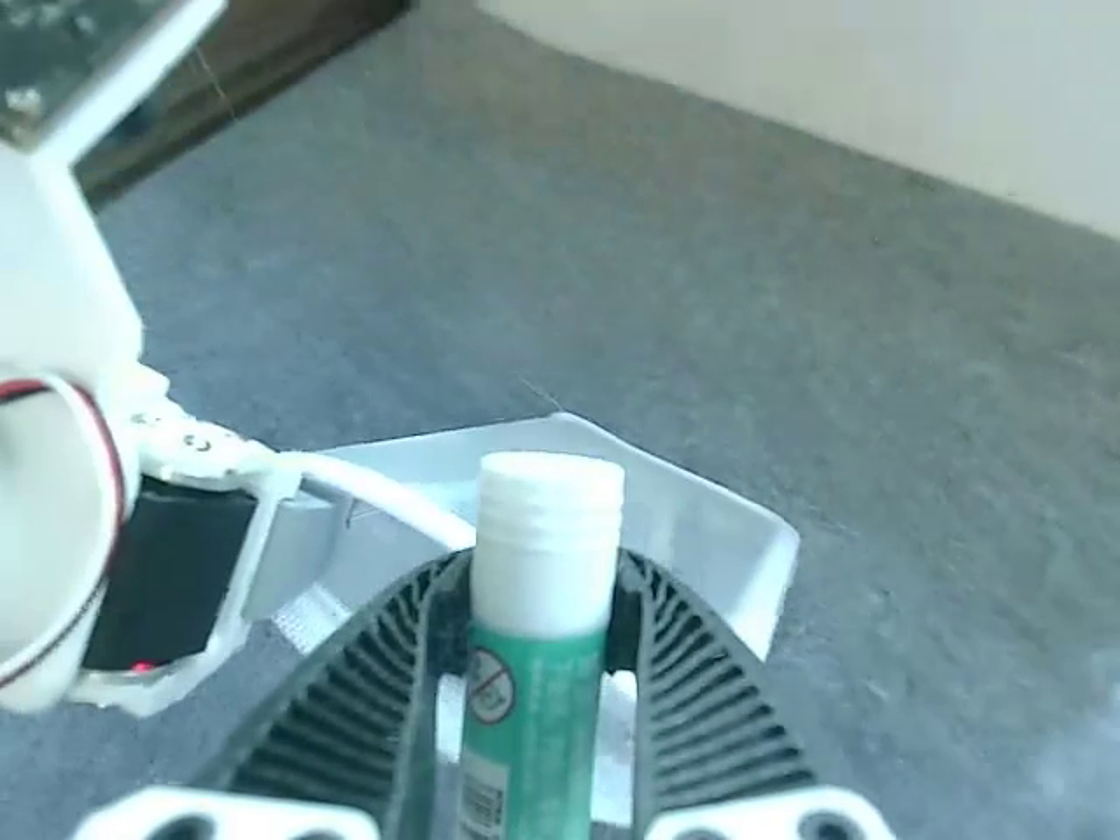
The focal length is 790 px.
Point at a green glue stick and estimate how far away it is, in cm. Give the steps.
Position in the image: (543, 685)
Edge pixels: (469, 642), (604, 655)
Size in pixels = sqrt((604 - 469)^2 + (655 - 642)^2) = 136 px
Physical size ≈ 2.1 cm
Distance = focal length * physical size / size in pixels = 790 * 2.1 / 136 = 12.2 cm
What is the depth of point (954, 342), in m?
0.407
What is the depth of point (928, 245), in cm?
44.8
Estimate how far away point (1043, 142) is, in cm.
42.9
